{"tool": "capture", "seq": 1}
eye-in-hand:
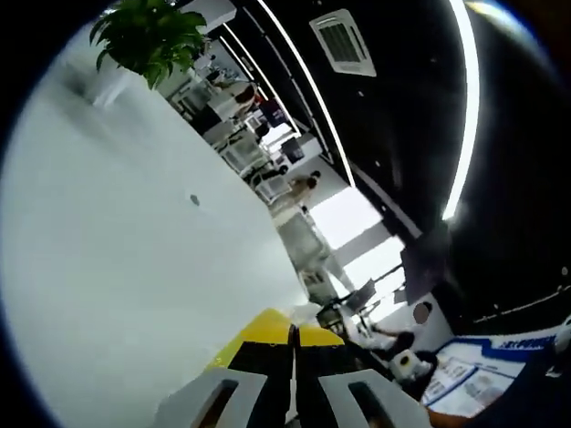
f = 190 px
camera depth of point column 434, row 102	1.4 metres
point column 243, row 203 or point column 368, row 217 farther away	point column 368, row 217
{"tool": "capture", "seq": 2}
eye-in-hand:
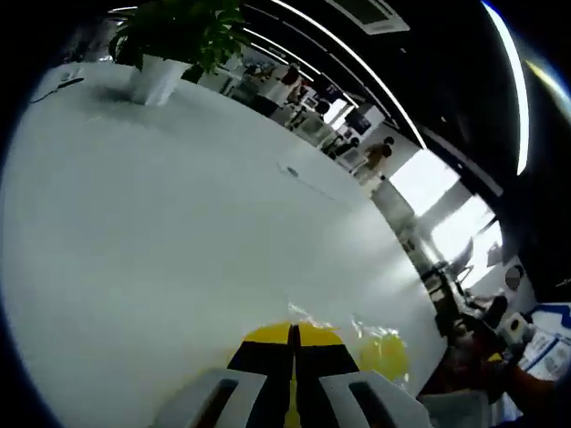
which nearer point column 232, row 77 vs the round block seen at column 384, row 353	the round block seen at column 384, row 353
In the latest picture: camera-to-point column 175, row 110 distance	0.4 metres
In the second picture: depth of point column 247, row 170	0.4 metres
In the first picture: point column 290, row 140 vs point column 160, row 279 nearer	point column 160, row 279
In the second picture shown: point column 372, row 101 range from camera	5.2 metres
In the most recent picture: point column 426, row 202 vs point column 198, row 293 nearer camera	point column 198, row 293
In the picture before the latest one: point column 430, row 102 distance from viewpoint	1.4 metres
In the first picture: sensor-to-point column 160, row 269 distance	0.3 metres
